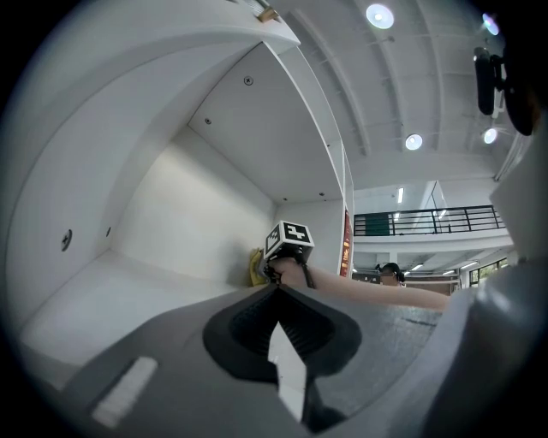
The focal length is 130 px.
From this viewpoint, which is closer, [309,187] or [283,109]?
[283,109]

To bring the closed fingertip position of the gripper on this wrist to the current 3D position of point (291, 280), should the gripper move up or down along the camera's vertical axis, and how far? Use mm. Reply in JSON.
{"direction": "down", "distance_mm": 54}

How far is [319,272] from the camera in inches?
7.72

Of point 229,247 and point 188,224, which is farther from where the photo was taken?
point 229,247

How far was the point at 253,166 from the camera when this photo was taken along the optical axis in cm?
32.4

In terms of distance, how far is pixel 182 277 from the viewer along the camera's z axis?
0.761ft

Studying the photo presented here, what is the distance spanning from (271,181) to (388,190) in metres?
4.845

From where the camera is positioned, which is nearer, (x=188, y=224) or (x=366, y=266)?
(x=188, y=224)

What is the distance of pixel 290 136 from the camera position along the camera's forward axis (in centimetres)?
22.1

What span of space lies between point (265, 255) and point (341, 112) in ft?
11.910

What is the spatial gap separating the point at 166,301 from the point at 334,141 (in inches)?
29.67

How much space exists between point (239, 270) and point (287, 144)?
0.344 m

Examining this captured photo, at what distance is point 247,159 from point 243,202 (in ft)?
0.400

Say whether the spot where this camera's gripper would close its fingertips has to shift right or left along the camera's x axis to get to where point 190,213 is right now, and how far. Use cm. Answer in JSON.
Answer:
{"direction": "left", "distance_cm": 19.2}

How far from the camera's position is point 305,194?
1.251 ft

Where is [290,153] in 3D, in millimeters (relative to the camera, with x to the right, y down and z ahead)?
(34, -146, 260)

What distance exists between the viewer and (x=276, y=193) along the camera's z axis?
0.416 m

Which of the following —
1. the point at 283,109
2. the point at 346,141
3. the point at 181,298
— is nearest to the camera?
the point at 283,109

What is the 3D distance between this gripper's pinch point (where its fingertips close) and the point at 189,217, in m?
0.247

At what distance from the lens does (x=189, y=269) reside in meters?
0.246

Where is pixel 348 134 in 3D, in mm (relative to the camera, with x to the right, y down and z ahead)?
(1911, -2229, 2706)

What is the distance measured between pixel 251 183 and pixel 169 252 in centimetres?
28.7

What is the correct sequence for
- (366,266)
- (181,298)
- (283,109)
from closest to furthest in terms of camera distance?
1. (283,109)
2. (181,298)
3. (366,266)

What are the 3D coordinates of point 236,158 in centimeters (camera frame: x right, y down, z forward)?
(-9.9, -16.2, 31.0)

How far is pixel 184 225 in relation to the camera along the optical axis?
0.243 m

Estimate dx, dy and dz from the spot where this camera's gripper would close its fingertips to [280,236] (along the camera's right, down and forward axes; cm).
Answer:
(0.2, -2.4, 12.8)

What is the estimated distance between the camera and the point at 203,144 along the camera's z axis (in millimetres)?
265
